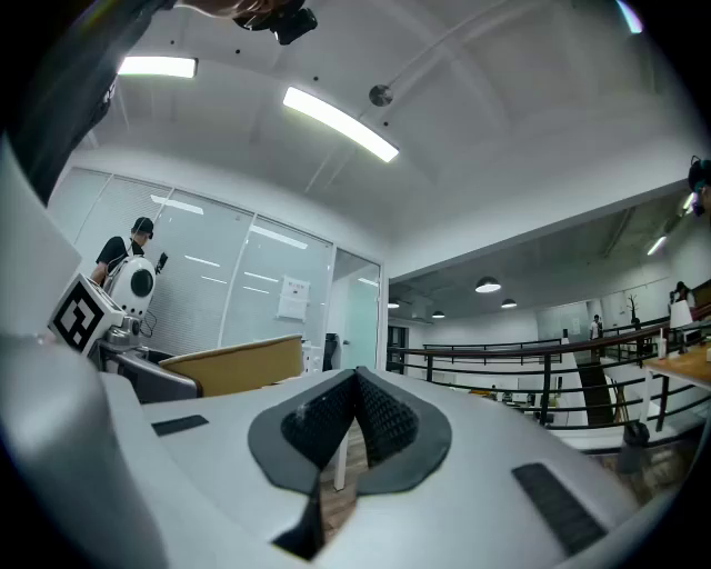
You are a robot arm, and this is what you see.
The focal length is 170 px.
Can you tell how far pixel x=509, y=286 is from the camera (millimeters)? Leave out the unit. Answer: 4377
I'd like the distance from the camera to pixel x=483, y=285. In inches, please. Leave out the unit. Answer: 112.3
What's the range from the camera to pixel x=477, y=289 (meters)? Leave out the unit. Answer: 3.057
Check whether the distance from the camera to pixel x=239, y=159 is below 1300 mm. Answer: no
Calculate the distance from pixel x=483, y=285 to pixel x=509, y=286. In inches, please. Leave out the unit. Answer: 115.0
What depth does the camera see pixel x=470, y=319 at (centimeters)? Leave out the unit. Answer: 551.6
